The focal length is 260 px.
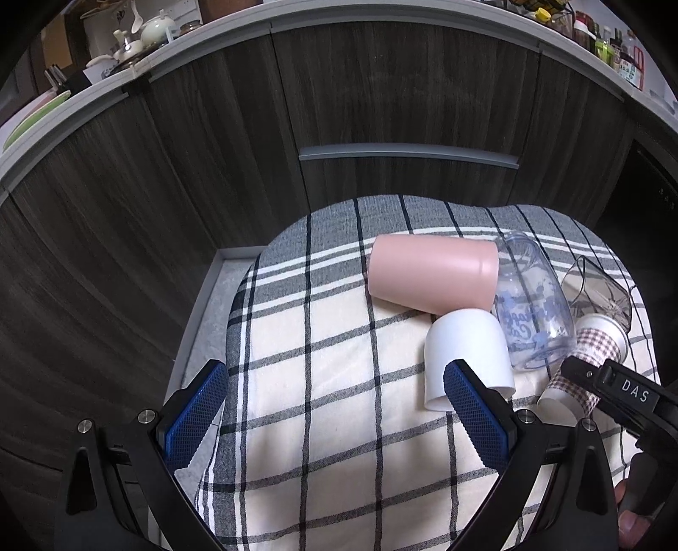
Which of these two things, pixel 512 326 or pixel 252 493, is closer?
pixel 252 493

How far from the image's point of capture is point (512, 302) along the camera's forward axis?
0.217m

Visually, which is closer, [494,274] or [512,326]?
[494,274]

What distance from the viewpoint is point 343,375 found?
215mm

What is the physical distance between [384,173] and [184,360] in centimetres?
81.8

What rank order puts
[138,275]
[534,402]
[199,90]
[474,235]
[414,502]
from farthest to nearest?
[138,275] > [199,90] > [474,235] > [534,402] > [414,502]

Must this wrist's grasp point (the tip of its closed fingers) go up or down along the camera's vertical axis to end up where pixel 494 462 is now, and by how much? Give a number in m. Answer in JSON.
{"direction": "down", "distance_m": 0.020}

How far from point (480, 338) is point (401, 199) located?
0.820 ft

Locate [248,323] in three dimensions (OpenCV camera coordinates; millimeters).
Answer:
(-89, 36, 255)

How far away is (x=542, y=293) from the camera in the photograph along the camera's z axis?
189mm

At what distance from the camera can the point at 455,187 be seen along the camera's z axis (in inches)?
24.60

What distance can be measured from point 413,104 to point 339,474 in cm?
65.6

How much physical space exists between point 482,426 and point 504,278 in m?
0.214

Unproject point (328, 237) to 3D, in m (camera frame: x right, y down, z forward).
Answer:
(-0.009, -0.061, 0.314)

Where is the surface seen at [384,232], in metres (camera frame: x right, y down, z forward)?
(0.060, -0.068, 0.310)

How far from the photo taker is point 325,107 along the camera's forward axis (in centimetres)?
49.4

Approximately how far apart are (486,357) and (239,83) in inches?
26.49

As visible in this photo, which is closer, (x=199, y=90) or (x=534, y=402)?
(x=534, y=402)

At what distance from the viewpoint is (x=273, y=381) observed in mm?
217

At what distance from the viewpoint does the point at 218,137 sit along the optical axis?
0.555 m

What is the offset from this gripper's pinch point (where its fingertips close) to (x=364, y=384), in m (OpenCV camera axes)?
(0.024, 0.046, 0.077)

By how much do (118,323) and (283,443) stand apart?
1.806 feet

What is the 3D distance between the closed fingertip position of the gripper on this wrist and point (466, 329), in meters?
0.095

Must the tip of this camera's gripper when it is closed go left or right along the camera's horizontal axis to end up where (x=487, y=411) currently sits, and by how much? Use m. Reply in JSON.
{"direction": "right", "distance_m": 0.051}

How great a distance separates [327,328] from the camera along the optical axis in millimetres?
243

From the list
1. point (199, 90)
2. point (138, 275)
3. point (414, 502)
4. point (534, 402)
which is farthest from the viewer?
point (138, 275)

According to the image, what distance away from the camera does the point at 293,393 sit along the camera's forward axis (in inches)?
8.23
